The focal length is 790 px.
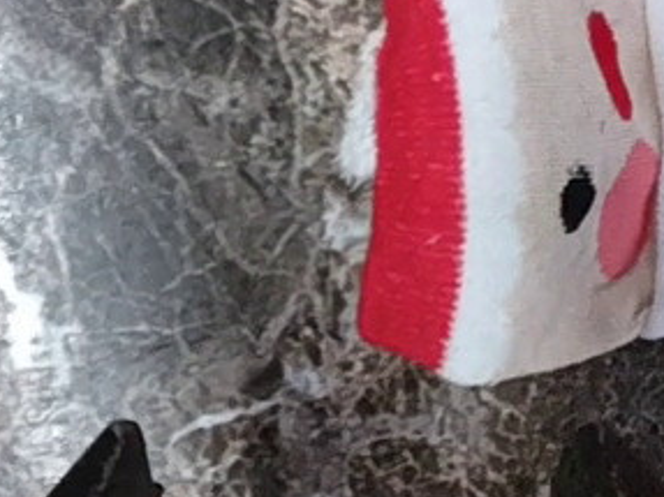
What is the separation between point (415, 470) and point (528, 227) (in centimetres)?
4.9

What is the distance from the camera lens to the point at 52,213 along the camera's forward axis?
0.398ft

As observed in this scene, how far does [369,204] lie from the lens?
12.5 centimetres

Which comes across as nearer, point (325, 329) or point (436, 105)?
point (436, 105)

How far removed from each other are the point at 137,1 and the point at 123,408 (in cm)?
6.6

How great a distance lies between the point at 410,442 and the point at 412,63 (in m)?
0.062

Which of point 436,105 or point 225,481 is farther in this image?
point 225,481

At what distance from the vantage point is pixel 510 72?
0.328 feet

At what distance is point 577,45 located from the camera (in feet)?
0.343

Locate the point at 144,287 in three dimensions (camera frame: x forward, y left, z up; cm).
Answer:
(12.4, 3.0, -0.6)

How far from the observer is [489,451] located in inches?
5.13

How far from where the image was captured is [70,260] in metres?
0.122

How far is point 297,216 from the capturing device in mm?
124

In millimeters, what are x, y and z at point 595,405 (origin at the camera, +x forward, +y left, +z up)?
(131, -45, -28)

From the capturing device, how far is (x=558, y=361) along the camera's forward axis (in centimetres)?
11.5

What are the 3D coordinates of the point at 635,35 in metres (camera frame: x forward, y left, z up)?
(0.110, -0.045, 0.032)

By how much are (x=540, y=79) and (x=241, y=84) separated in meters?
0.046

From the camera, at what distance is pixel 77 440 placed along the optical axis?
4.94 inches

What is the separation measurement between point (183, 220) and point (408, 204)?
3.6 centimetres
